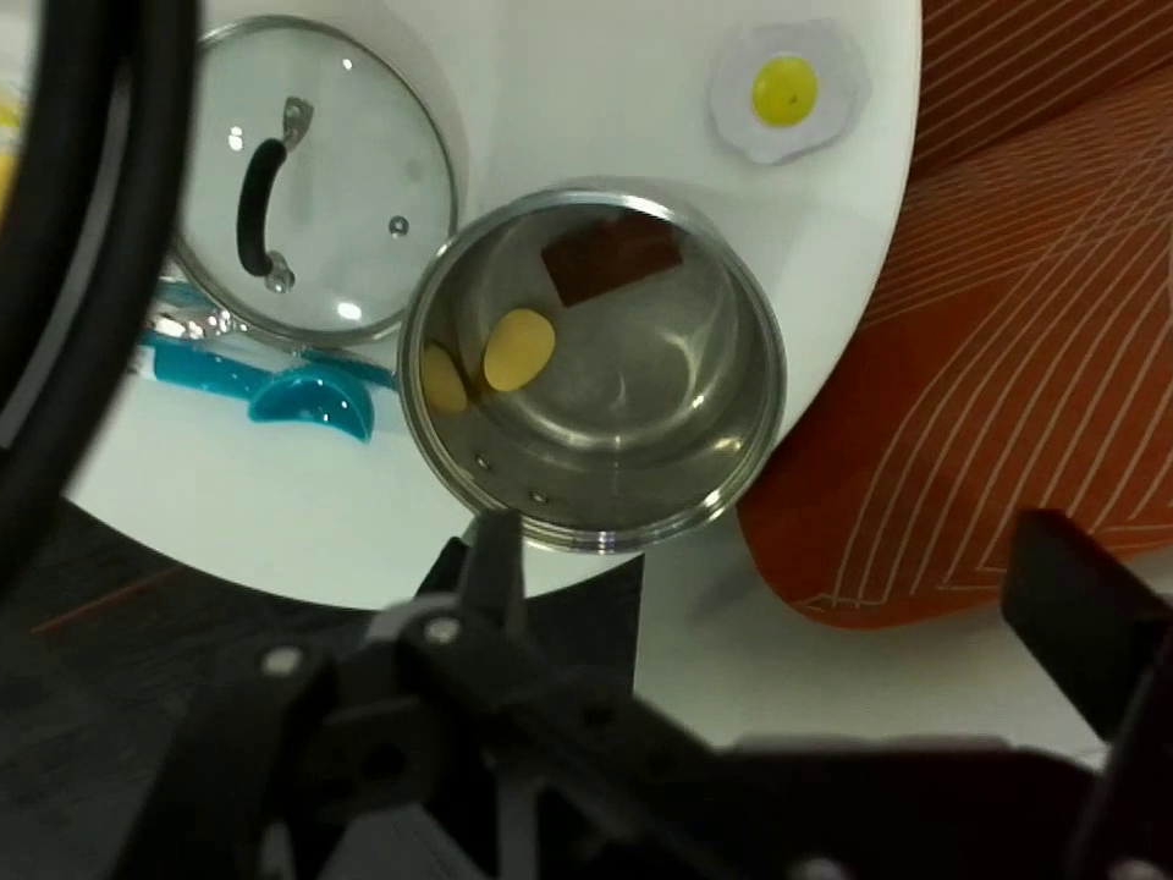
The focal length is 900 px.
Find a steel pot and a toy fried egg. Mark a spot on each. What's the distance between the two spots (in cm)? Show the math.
Steel pot: pixel (649, 454), depth: about 50.5 cm
Toy fried egg: pixel (786, 93), depth: about 43.1 cm
Offset in the image plane: about 18.5 cm
Depth offset = 50.5 - 43.1 = 7.4 cm
Total distance = sqrt(offset in the image plane^2 + depth offset^2) = sqrt(18.5^2 + 7.4^2) = 19.9 cm
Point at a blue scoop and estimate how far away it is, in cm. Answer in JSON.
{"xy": [313, 399], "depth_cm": 50.8}
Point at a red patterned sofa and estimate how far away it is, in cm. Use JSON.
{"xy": [1101, 331], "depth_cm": 47.4}
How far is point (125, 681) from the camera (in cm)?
162.7
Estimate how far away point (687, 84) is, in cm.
44.0
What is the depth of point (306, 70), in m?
0.452
